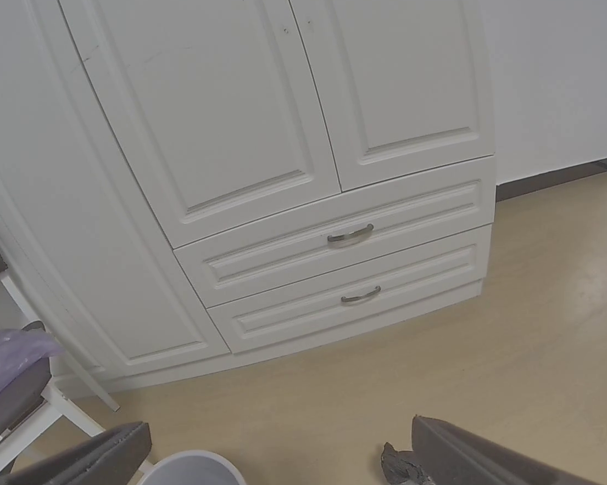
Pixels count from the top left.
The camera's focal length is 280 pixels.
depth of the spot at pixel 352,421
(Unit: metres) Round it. The camera is 0.59 metres from the spot at pixel 352,421.
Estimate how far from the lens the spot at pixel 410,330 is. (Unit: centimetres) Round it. The depth is 80 centimetres.
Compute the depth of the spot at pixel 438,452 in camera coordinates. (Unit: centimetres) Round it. Looks like 7 centimetres.
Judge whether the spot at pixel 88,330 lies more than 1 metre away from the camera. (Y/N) N
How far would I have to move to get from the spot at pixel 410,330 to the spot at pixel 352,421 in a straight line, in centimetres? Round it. Roughly 33 centimetres.
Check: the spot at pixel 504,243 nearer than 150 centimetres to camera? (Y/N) Y
